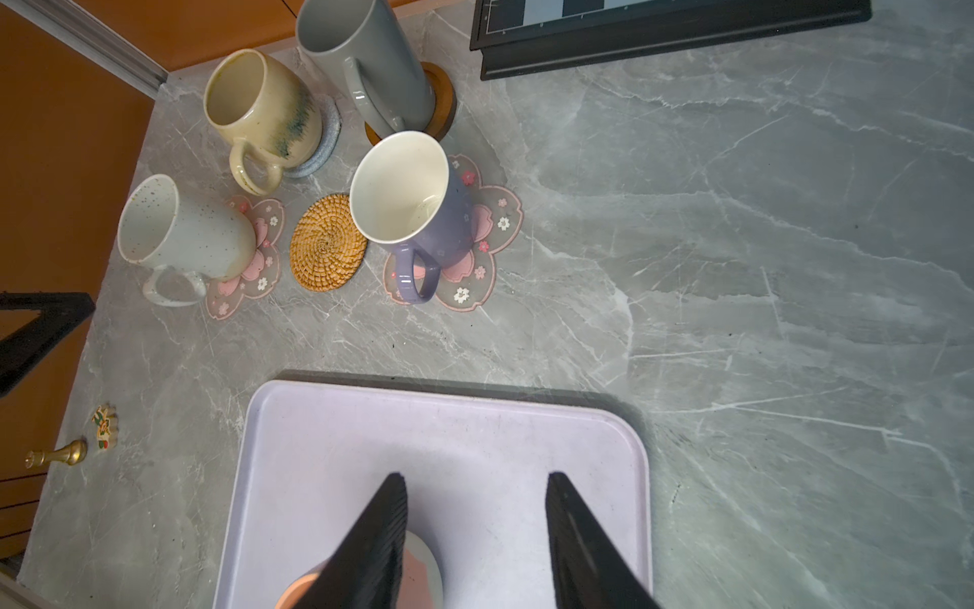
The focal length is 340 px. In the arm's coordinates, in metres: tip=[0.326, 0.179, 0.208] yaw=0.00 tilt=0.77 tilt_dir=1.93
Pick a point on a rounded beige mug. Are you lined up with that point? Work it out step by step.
Rounded beige mug: pixel (264, 105)
Spot straight below the gripper: (557, 426)
Gap right in the image ≈ -0.257 m
Gap up in the image ≈ 0.277 m
Image right, in the arm's axes = (cos(yaw), sin(yaw)) = (cos(0.00), sin(0.00)) = (1.000, 0.000)
Image up, in the arm's axes = (-sin(yaw), cos(yaw)) = (0.000, 1.000)
Move = gap right × image right + gap up × image up = -0.257 × (1.000, 0.000) + 0.277 × (0.000, 1.000) = (-0.257, 0.277) m
New position = tip + move = (0.326, 0.179) + (-0.257, 0.277) = (0.069, 0.456) m
Distance to move = √((-0.257)² + 0.277²) = 0.378 m
Lined up (within 0.02 m)? 0.378 ≥ 0.02, so no
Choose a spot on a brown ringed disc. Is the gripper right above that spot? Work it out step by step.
Brown ringed disc: pixel (445, 95)
Spot straight below the gripper: (557, 426)
Gap right in the image ≈ -0.099 m
Gap up in the image ≈ 0.310 m
Image right, in the arm's axes = (cos(yaw), sin(yaw)) = (cos(0.00), sin(0.00)) = (1.000, 0.000)
Image up, in the arm's axes = (-sin(yaw), cos(yaw)) = (0.000, 1.000)
Move = gap right × image right + gap up × image up = -0.099 × (1.000, 0.000) + 0.310 × (0.000, 1.000) = (-0.099, 0.310) m
New position = tip + move = (0.326, 0.179) + (-0.099, 0.310) = (0.227, 0.489) m
Distance to move = √((-0.099)² + 0.310²) = 0.325 m
Lined up (within 0.02 m)? 0.325 ≥ 0.02, so no
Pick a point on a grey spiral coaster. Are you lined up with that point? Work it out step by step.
Grey spiral coaster: pixel (327, 137)
Spot straight below the gripper: (557, 426)
Gap right in the image ≈ -0.258 m
Gap up in the image ≈ 0.303 m
Image right, in the arm's axes = (cos(yaw), sin(yaw)) = (cos(0.00), sin(0.00)) = (1.000, 0.000)
Image up, in the arm's axes = (-sin(yaw), cos(yaw)) = (0.000, 1.000)
Move = gap right × image right + gap up × image up = -0.258 × (1.000, 0.000) + 0.303 × (0.000, 1.000) = (-0.258, 0.303) m
New position = tip + move = (0.326, 0.179) + (-0.258, 0.303) = (0.068, 0.482) m
Distance to move = √((-0.258)² + 0.303²) = 0.398 m
Lined up (within 0.02 m)? 0.398 ≥ 0.02, so no
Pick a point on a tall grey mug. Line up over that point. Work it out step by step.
Tall grey mug: pixel (369, 58)
Spot straight below the gripper: (557, 426)
Gap right in the image ≈ -0.124 m
Gap up in the image ≈ 0.270 m
Image right, in the arm's axes = (cos(yaw), sin(yaw)) = (cos(0.00), sin(0.00)) = (1.000, 0.000)
Image up, in the arm's axes = (-sin(yaw), cos(yaw)) = (0.000, 1.000)
Move = gap right × image right + gap up × image up = -0.124 × (1.000, 0.000) + 0.270 × (0.000, 1.000) = (-0.124, 0.270) m
New position = tip + move = (0.326, 0.179) + (-0.124, 0.270) = (0.202, 0.449) m
Distance to move = √((-0.124)² + 0.270²) = 0.297 m
Lined up to begin with (within 0.02 m)? 0.297 ≥ 0.02, so no
